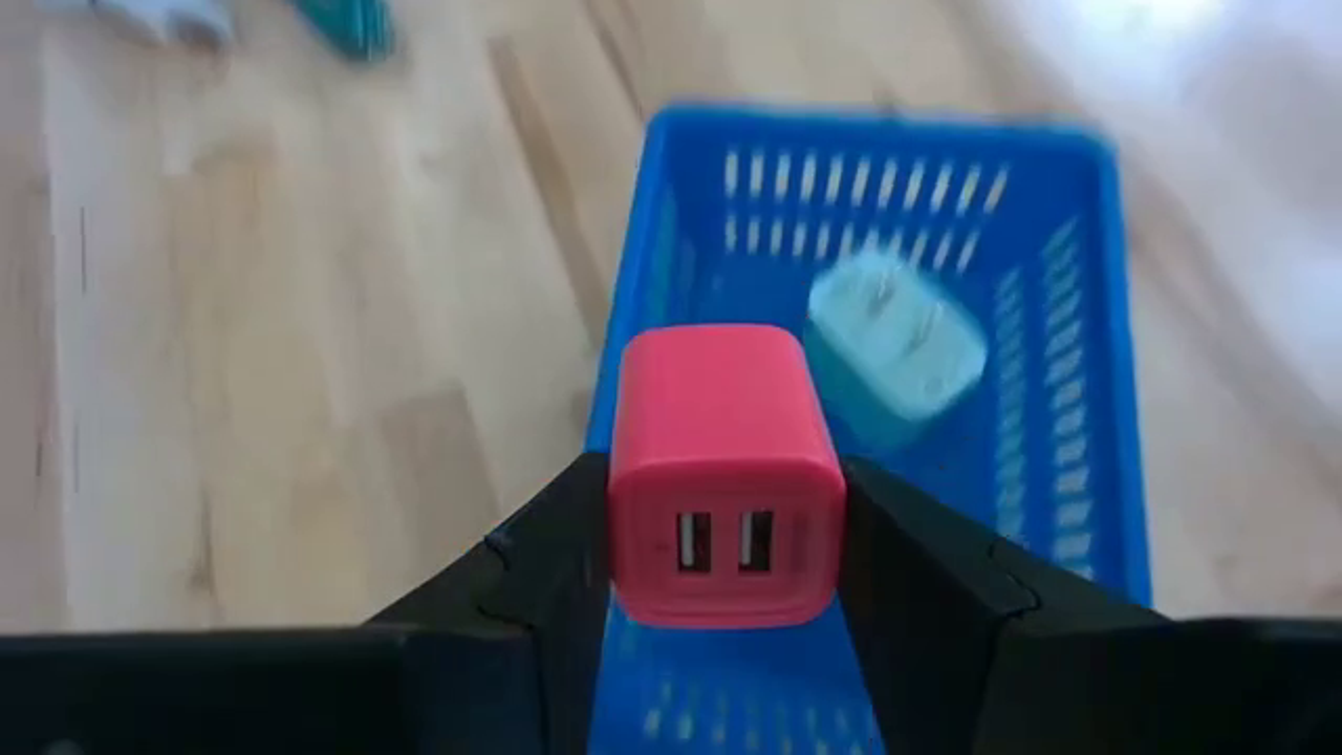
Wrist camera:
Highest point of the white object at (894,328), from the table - 4.6 cm
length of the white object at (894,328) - 4.5 cm
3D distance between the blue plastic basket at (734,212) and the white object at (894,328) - 6.2 cm
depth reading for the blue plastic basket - 20.3 cm
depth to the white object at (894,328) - 16.8 cm
